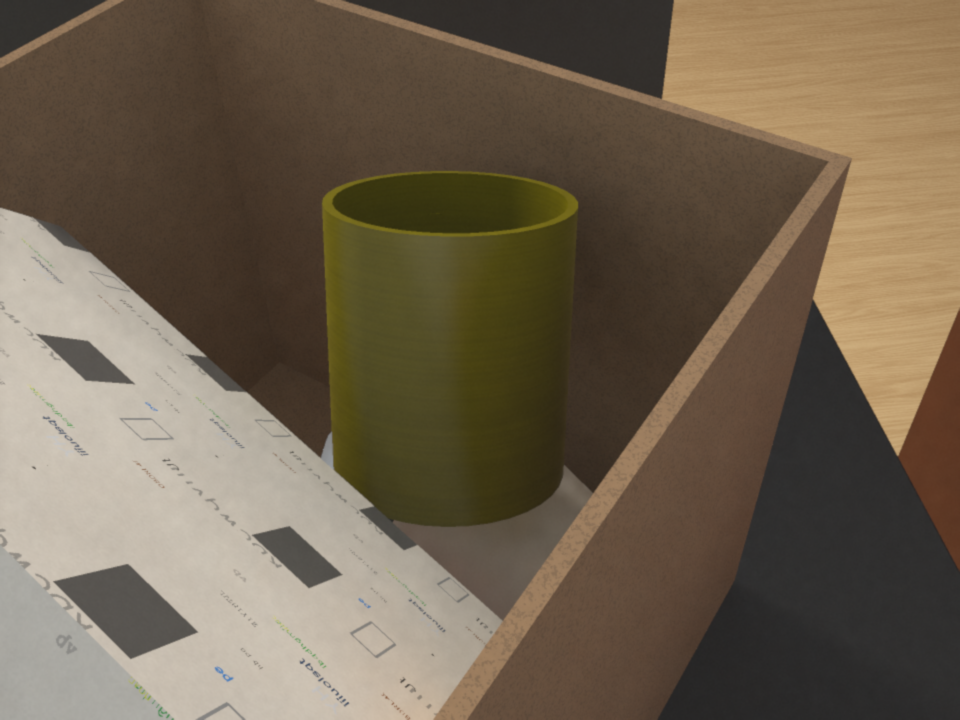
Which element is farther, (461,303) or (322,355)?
(322,355)

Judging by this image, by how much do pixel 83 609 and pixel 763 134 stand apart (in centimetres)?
23.5

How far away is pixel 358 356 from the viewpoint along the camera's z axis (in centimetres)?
31.5

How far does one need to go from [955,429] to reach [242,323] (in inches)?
18.06

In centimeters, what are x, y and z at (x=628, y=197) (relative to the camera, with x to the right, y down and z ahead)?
(5.0, -5.4, 35.5)

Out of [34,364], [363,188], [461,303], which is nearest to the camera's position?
[34,364]

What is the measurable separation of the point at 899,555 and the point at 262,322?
0.319m

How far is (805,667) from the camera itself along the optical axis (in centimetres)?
43.2

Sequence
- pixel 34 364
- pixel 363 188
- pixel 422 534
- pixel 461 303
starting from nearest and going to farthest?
pixel 34 364 → pixel 461 303 → pixel 363 188 → pixel 422 534

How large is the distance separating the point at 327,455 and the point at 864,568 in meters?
0.243

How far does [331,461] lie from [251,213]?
120 millimetres

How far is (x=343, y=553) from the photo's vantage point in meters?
0.266

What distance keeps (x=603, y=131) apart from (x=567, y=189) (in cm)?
3.0

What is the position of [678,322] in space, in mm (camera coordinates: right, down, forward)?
(71, -13, 377)

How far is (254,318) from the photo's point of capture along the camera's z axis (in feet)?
1.716

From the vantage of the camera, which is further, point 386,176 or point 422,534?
point 422,534

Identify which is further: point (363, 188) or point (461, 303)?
point (363, 188)

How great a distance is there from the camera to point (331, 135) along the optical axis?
42.0 cm

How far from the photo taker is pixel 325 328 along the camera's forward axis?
511mm

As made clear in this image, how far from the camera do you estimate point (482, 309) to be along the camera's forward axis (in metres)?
0.300

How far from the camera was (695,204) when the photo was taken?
0.341m

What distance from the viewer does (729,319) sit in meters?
0.259

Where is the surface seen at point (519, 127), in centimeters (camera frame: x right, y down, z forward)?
(1.4, -8.0, 36.2)
